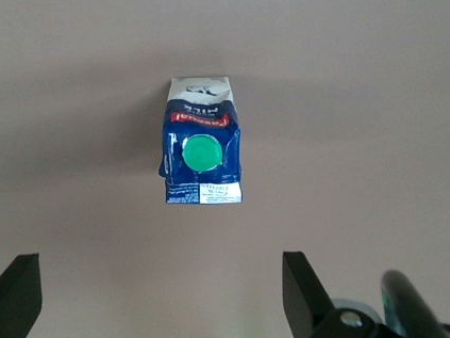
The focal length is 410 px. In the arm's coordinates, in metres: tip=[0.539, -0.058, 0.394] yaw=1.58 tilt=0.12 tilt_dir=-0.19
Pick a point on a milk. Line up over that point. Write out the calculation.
Milk: at (202, 156)
Spot straight below the gripper: (179, 119)
Error right in the picture ≈ 0.021 m
Error up in the picture ≈ -0.025 m
Picture right, in the arm's axes = (cos(yaw), sin(yaw)) = (cos(1.58), sin(1.58)) = (-0.009, 1.000)
Picture up, in the arm's axes = (-sin(yaw), cos(yaw)) = (-1.000, -0.009)
Move = error right × picture right + error up × picture up = 0.021 × (-0.009, 1.000) + (-0.025) × (-1.000, -0.009) = (0.025, 0.021) m
Goal = tip + move = (0.539, -0.058) + (0.025, 0.021) = (0.564, -0.037) m
Distance to move = √(0.025² + 0.021²) = 0.033 m
Lined up before the move (within 0.02 m)? 0.033 ≥ 0.02, so no
